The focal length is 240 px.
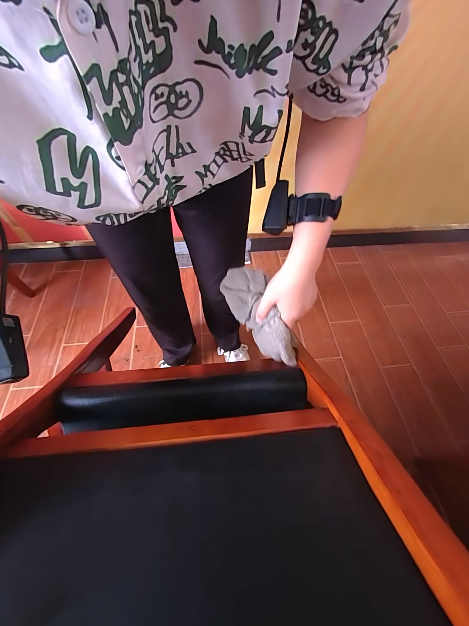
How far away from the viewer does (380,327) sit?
112.0 centimetres

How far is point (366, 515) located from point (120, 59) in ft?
1.598

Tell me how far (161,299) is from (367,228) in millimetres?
1421

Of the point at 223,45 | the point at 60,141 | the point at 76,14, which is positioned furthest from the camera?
the point at 60,141

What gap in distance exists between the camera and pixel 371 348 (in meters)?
1.058

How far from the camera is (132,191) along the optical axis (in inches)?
8.84

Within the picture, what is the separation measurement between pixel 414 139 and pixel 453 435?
4.267 feet

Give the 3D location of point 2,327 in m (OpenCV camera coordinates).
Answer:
(-0.227, 0.014, 0.239)

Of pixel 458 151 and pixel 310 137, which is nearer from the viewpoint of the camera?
pixel 310 137

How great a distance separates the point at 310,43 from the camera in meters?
0.166

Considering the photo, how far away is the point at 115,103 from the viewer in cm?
15.1

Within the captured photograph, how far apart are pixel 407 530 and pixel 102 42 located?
36.8cm

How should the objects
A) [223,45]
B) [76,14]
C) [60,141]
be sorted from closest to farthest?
1. [76,14]
2. [223,45]
3. [60,141]

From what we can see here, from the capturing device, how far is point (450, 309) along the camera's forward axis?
115.9 cm

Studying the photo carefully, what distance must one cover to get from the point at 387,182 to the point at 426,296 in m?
0.687

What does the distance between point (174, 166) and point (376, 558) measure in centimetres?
50.1

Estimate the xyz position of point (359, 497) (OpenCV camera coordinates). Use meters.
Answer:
(0.161, 0.238, 0.315)

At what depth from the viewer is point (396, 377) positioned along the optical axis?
0.993m

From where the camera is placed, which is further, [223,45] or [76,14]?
[223,45]

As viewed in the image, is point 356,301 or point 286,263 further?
point 356,301

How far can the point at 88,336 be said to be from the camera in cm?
106.4

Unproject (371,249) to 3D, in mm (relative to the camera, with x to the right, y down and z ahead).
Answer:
(771, -356, 1377)

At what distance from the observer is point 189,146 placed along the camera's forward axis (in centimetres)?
23.6
